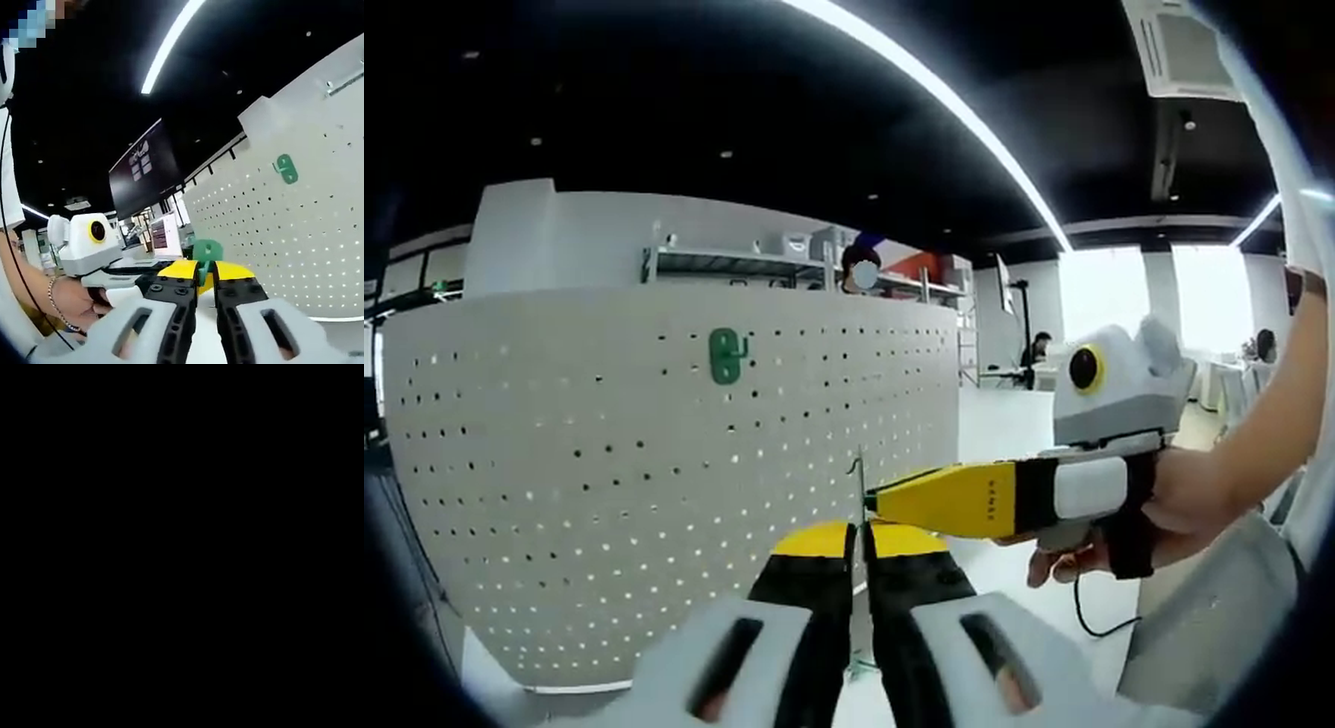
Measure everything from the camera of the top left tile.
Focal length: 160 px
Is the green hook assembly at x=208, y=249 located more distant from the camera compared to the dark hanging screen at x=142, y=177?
no

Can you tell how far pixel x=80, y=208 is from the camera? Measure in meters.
The camera is 5.120m from pixel x=80, y=208.

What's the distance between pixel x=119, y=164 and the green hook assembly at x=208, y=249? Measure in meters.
The distance is about 0.949m.

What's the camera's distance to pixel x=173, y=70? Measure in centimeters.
Depth: 195.1cm.

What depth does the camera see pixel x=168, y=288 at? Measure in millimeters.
Close to 65mm.

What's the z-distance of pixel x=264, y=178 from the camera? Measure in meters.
Pixel x=264, y=178 sits about 0.238m away.

